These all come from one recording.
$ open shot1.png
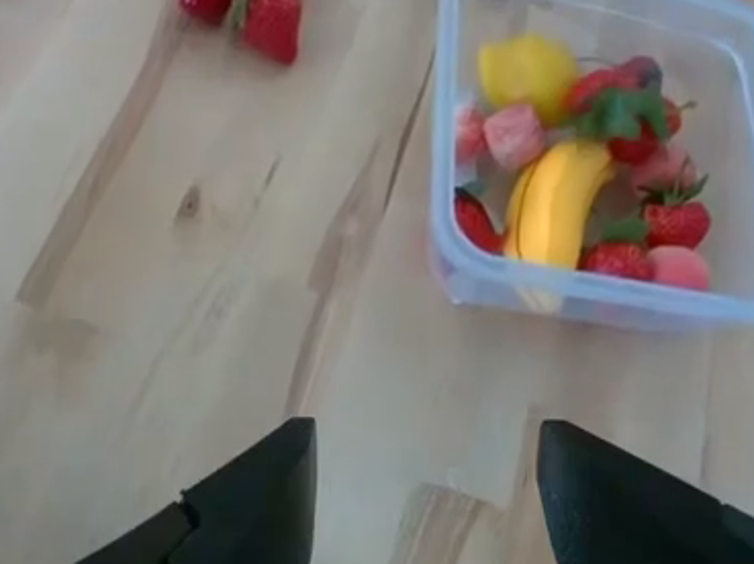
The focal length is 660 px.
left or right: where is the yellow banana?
Right

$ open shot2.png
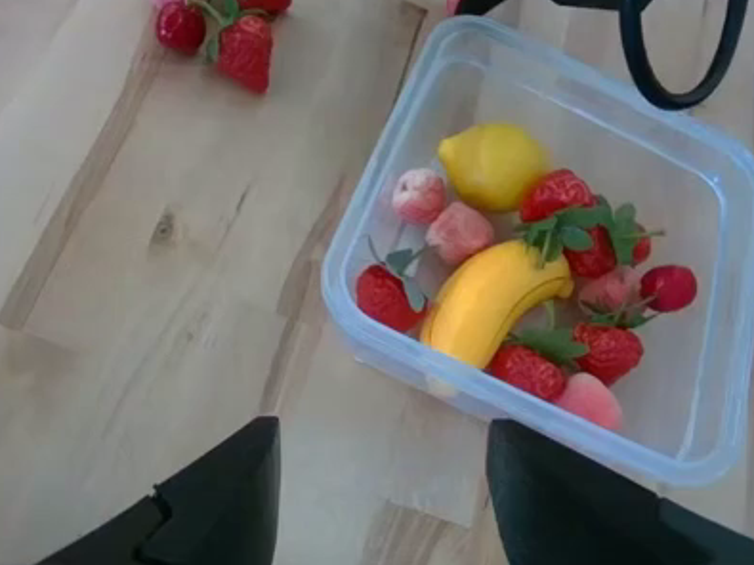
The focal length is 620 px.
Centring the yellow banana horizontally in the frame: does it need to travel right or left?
Left

